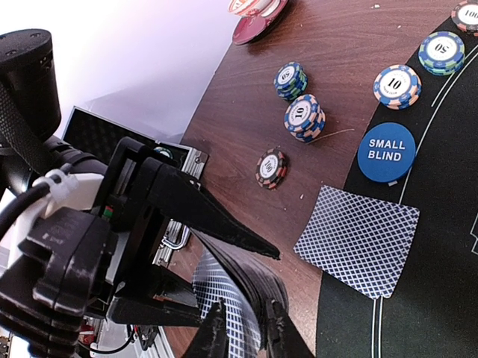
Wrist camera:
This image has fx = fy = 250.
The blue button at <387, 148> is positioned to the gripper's right.
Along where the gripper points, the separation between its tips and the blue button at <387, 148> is 3.9 inches.
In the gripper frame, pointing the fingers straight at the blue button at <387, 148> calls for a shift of 4.2 inches right and 1.5 inches up.
